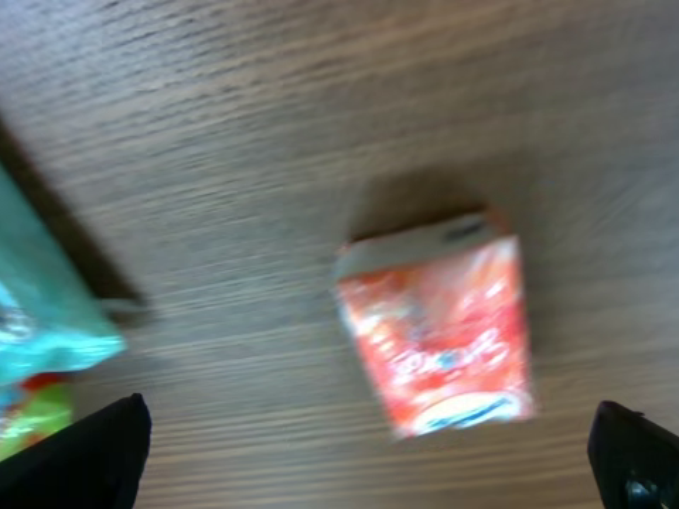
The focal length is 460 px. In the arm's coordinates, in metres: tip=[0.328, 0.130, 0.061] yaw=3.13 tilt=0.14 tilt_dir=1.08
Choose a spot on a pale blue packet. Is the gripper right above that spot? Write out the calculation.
Pale blue packet: pixel (16, 324)
Where the gripper would land: (379, 294)
Gap right in the image: about -0.121 m
Gap up in the image: about -0.021 m
Image right, in the arm's axes = (cos(yaw), sin(yaw)) = (cos(3.13), sin(3.13)) = (-1.000, 0.012)
Image up, in the arm's axes = (-sin(yaw), cos(yaw)) = (-0.012, -1.000)
Move = gap right * image right + gap up * image up = -0.121 * (-1.000, 0.012) + (-0.021) * (-0.012, -1.000) = (0.121, 0.020) m
Goal = tip + move = (0.328, 0.130) + (0.121, 0.020) = (0.449, 0.150) m
Distance to move = sqrt(0.121^2 + 0.020^2) = 0.123 m
Lined up (within 0.02 m)? 0.123 >= 0.02, so no
